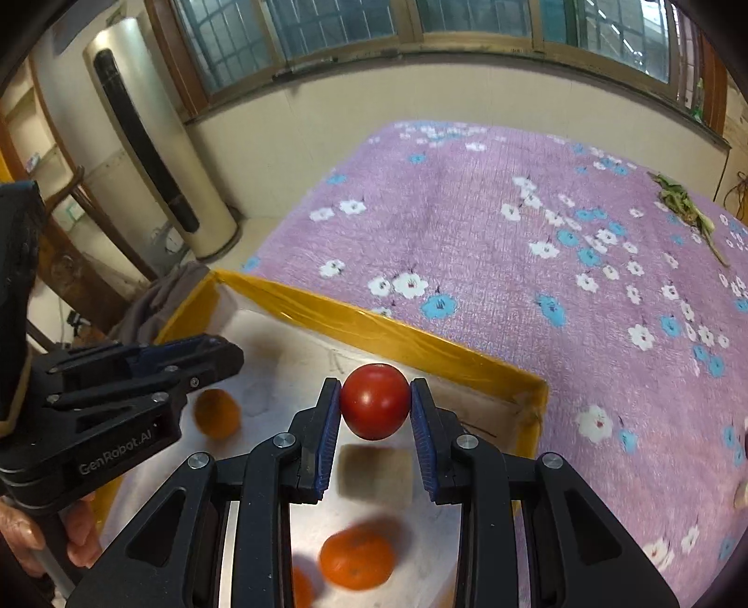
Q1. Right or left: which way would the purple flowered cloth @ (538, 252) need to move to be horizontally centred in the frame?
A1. Left.

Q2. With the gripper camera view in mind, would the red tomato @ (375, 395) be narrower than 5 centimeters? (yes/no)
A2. Yes.

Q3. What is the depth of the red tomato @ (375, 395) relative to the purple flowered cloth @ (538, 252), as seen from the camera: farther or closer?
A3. Closer.

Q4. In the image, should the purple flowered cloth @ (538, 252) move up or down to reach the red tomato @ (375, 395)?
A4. Down.

